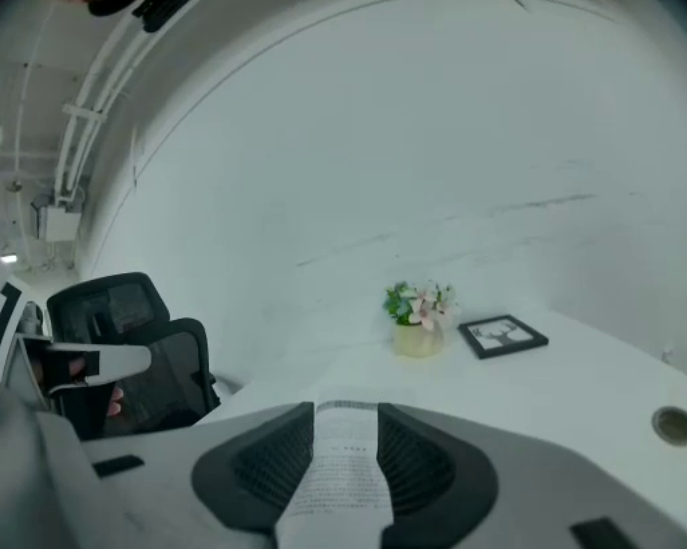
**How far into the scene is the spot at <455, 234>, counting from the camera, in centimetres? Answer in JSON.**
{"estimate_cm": 52.4}

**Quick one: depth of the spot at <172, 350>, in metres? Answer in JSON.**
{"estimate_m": 0.438}

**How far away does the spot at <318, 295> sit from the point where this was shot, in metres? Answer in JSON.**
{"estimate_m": 0.661}

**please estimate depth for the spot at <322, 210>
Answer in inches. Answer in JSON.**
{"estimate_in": 25.2}

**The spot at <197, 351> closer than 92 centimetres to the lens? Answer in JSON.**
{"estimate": true}

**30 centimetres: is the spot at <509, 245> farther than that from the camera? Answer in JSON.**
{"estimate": true}

